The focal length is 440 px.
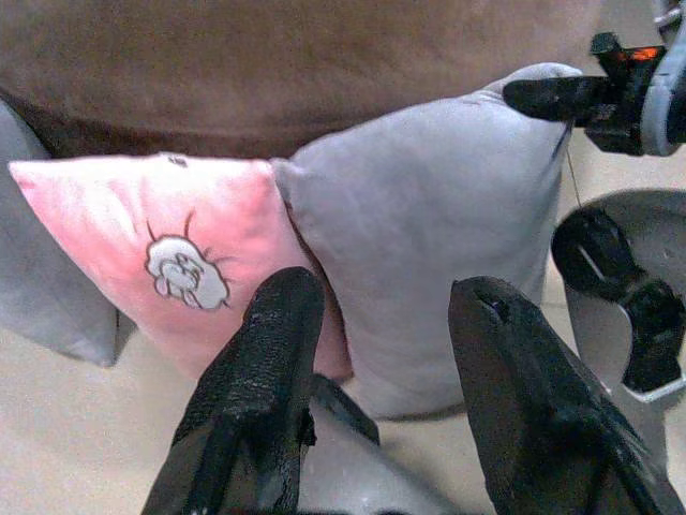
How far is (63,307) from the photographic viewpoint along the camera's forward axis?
65.0cm

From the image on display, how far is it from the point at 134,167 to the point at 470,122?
0.291 metres

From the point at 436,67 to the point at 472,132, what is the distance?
3.35 inches

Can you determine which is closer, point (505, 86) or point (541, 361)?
point (541, 361)

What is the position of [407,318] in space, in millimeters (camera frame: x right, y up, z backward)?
(63, -63, -449)

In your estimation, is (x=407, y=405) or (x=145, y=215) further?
(x=407, y=405)

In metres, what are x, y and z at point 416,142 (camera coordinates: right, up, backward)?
(0.056, 0.093, -0.354)

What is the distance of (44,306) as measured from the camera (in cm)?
61.5

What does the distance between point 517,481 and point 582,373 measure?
0.77 inches

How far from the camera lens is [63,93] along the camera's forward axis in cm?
41.5

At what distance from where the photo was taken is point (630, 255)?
0.387 m

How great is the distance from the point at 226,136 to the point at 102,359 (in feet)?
1.777

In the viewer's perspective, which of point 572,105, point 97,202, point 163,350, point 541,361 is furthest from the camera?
point 163,350

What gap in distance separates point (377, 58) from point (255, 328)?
360mm

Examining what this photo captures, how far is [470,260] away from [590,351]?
0.631 feet

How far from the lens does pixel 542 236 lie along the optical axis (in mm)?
408

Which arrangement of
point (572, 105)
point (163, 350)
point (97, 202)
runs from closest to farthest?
1. point (572, 105)
2. point (97, 202)
3. point (163, 350)

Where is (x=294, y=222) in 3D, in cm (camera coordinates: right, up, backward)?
(-4.8, 3.1, -39.8)

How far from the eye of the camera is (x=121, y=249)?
41.5 centimetres

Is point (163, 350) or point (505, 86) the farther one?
point (163, 350)

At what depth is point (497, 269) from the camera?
410mm

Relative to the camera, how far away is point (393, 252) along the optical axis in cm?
39.4

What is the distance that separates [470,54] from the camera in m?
0.392
